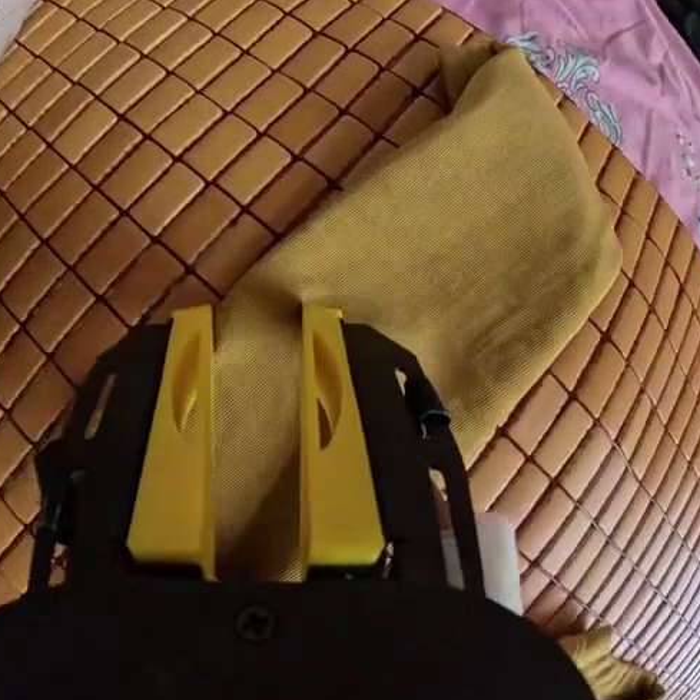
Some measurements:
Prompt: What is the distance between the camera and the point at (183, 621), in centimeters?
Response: about 4.4 centimeters

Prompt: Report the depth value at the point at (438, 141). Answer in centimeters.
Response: about 12.7 centimeters

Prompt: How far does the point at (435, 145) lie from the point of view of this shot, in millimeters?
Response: about 127 millimeters

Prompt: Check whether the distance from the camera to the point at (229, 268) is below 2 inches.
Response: no

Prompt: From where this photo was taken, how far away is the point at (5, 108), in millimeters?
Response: about 105 millimeters

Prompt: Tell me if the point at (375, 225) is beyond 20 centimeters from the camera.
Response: no

